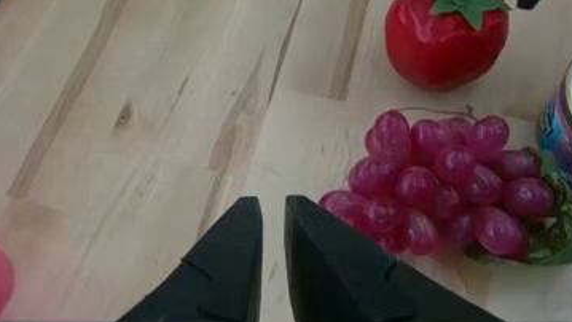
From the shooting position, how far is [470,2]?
27.0 cm

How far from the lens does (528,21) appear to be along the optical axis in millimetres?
343

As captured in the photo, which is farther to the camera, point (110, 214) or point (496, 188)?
point (110, 214)

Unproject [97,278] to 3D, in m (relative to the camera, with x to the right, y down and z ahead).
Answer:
(-0.098, 0.061, 0.264)

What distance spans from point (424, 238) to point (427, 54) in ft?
0.33

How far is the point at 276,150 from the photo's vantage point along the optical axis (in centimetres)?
29.9

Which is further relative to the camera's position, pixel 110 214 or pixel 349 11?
pixel 349 11

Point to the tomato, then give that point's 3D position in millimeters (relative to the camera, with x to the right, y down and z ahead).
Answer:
[445, 27], at (81, -69, 271)

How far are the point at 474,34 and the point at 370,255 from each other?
22.1 cm

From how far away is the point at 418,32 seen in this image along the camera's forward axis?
278 mm

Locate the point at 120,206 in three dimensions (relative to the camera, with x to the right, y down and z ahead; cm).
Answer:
(-9.3, 2.5, 28.2)

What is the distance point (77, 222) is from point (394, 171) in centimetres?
17.0

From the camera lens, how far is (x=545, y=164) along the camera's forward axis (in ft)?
0.83

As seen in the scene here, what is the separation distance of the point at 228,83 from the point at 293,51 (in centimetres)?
4.8

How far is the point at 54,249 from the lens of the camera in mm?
270

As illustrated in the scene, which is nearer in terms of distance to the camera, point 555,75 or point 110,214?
point 110,214

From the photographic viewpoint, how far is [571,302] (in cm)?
26.6

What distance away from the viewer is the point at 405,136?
9.92 inches
